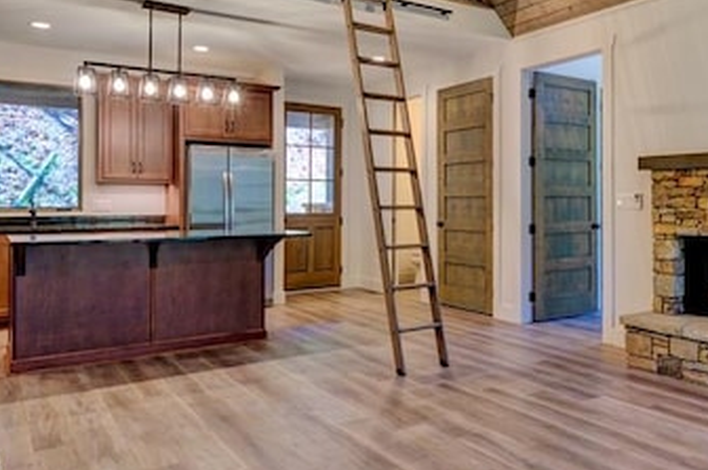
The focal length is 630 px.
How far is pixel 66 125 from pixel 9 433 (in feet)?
13.0

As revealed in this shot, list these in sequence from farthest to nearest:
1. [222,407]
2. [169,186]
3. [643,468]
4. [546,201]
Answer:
1. [169,186]
2. [546,201]
3. [222,407]
4. [643,468]

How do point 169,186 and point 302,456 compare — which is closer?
point 302,456

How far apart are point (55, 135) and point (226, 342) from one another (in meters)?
2.99

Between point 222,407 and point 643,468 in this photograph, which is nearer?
point 643,468

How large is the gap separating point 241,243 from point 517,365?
2.37 m

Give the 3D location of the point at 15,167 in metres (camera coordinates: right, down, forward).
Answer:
(-3.21, -0.67, 6.40)

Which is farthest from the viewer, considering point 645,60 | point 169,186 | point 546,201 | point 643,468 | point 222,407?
point 169,186

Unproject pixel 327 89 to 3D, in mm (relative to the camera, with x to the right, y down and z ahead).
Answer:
(-315, -1908, 8219)

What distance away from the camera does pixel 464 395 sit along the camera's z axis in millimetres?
3787

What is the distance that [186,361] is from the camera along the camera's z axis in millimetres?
4748

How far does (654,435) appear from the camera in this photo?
3067mm

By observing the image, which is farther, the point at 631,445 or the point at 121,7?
the point at 121,7

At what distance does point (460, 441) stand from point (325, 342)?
2.32 metres

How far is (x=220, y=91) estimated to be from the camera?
502 centimetres

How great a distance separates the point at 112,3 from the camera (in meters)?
4.82

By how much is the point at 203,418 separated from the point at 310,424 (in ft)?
1.96

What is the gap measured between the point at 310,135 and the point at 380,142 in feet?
3.49

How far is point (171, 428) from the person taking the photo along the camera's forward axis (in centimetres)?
339

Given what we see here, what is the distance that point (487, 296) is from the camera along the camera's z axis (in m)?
6.20

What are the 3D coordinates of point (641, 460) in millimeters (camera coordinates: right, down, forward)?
(1305, 1015, 2783)

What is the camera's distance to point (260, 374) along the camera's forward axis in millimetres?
4385

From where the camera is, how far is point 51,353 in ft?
15.1
